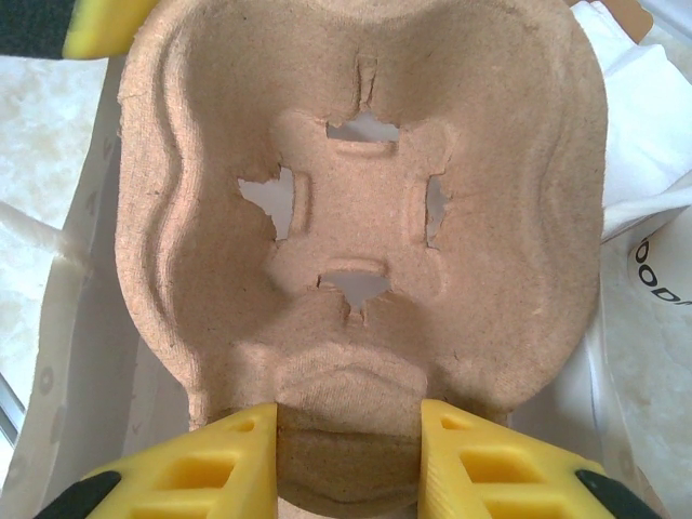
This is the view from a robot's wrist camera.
> Does point (x=671, y=368) sit beyond the 190 mm mark from the camera?
yes
> Does the pulp carrier @ (x=357, y=195) sit beyond the 70 mm mark from the camera?
yes
> Does point (x=319, y=366) sit beyond the 50 mm mark from the camera?
yes
> Does point (x=269, y=486) sit beyond the 54 mm mark from the camera?
yes
> Does point (x=25, y=310) sit beyond the 170 mm mark from the camera?
yes
> Does point (x=174, y=210) sit beyond the 60 mm mark from the camera?
yes
> What depth does the camera see point (x=521, y=180) at, in mm? Roughly is fine.
94 mm
> Distance of point (x=344, y=44) from the lens, in mm? Roughly is fine.
102 mm
